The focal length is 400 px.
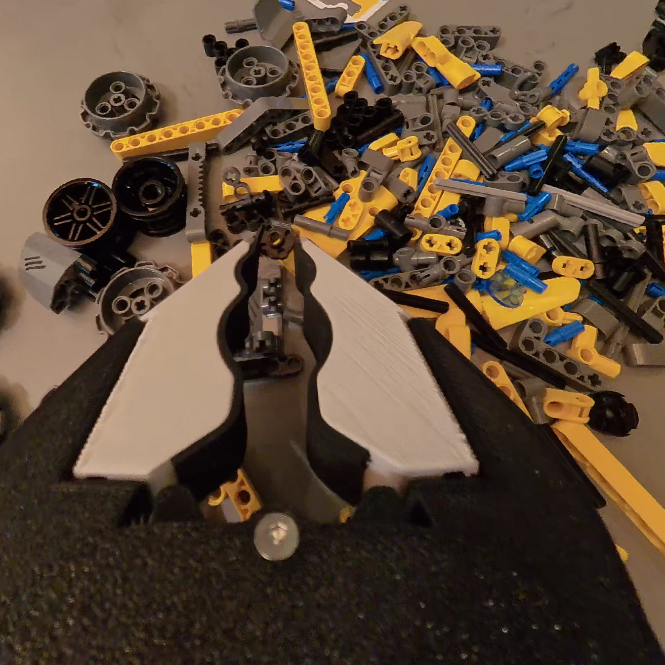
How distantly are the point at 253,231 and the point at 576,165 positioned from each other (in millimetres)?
146

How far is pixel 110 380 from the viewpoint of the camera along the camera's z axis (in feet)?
0.248

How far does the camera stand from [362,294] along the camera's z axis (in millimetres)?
105

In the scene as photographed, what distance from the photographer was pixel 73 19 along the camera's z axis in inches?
7.44

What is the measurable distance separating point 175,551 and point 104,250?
0.140 m

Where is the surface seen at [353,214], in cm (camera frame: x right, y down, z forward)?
(0.7, -5.1, 16.5)

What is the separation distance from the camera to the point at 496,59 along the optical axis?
0.194 metres

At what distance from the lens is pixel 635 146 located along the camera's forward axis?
19.0cm

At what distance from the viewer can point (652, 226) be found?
0.564 ft

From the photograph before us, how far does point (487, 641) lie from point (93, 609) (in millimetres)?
44

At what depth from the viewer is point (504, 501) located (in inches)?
2.66

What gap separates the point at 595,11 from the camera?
214 mm

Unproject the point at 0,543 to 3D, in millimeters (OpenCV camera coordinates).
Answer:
(-46, 28, 53)

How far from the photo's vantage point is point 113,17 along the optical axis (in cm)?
19.1

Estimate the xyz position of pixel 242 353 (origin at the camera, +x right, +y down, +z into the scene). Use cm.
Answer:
(-3.6, 0.7, 15.0)
